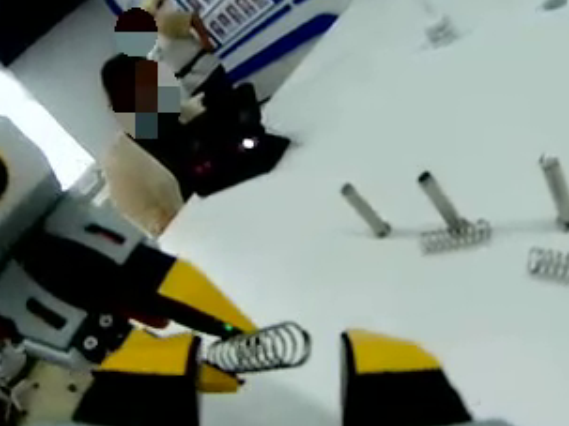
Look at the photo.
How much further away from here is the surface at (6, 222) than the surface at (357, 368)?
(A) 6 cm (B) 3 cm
A
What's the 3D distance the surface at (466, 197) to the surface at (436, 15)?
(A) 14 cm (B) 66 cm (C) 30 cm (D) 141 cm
C
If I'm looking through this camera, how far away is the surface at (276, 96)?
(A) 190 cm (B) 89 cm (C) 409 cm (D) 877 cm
B
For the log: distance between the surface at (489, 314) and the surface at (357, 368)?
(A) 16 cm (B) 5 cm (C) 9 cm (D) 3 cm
A
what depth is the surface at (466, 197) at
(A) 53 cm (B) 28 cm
B
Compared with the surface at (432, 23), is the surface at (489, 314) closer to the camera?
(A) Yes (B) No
A
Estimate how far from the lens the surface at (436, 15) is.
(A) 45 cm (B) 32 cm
A
